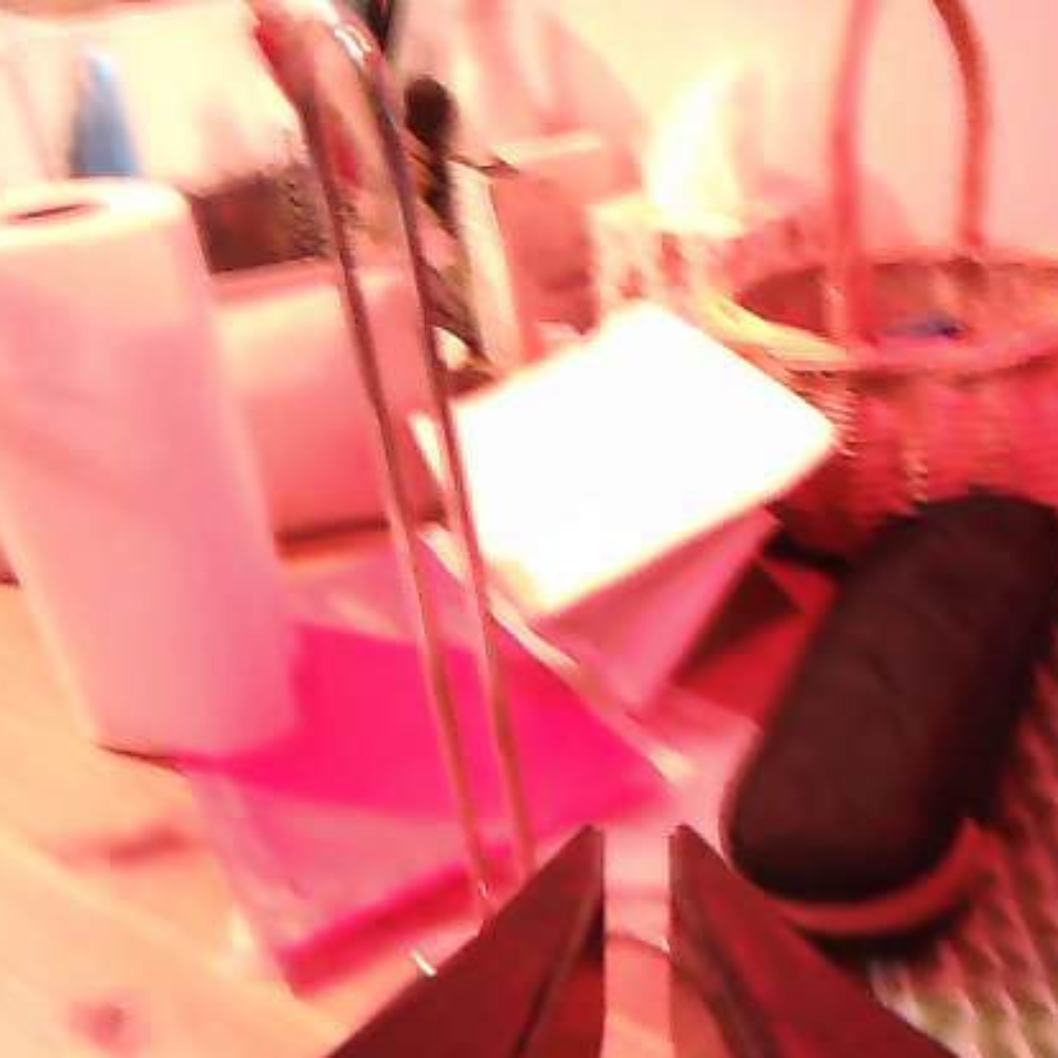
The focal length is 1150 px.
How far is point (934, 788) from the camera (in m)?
0.350
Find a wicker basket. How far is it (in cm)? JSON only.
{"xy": [1028, 402], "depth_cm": 49.7}
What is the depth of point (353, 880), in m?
0.409
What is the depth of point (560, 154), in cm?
74.5
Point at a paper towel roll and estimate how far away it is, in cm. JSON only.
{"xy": [57, 300], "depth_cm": 40.0}
